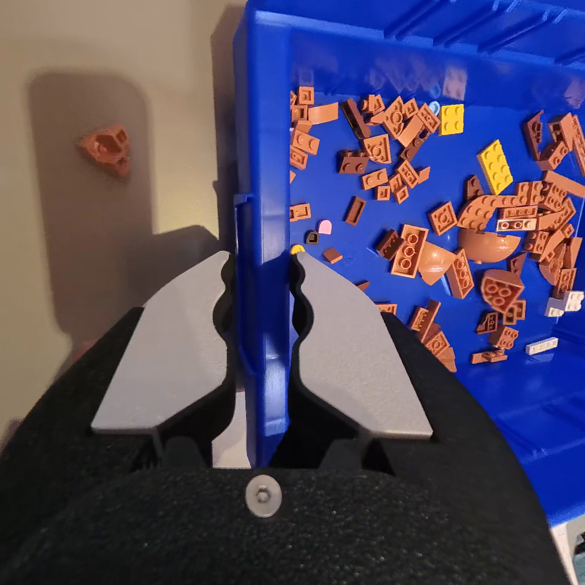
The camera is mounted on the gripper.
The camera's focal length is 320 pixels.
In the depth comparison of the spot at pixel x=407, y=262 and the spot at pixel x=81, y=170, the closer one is the spot at pixel x=81, y=170.
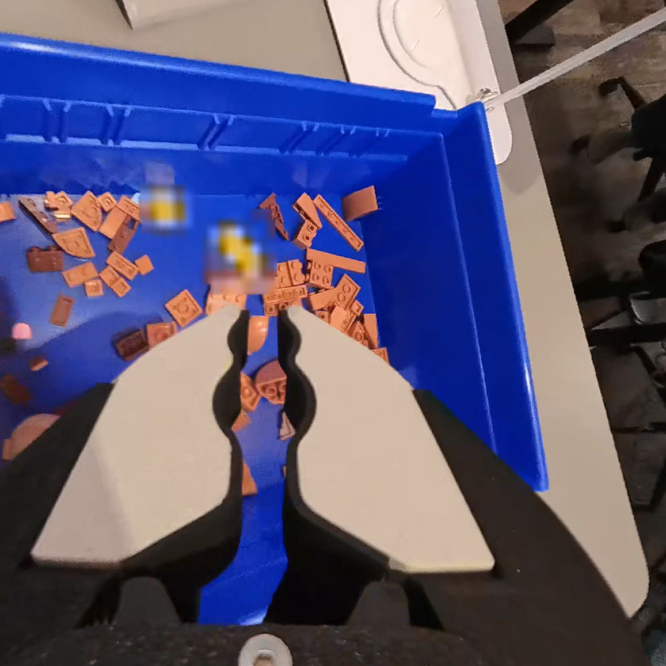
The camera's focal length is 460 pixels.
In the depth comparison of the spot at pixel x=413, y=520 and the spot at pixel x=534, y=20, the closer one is the spot at pixel x=413, y=520.
